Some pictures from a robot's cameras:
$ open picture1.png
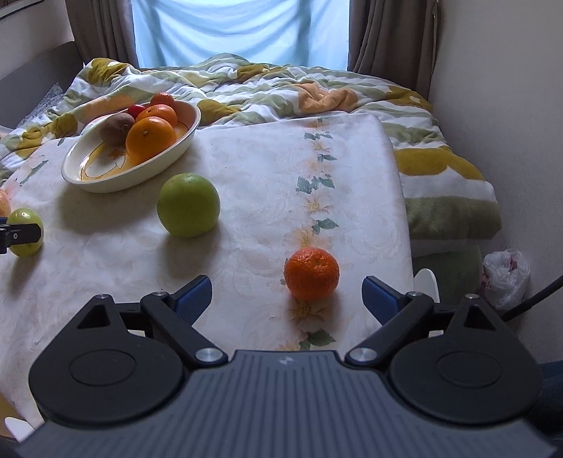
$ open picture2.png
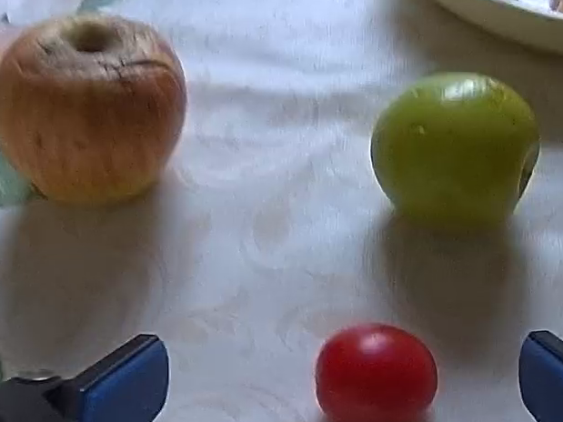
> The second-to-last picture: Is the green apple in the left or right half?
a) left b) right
a
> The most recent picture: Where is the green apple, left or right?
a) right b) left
a
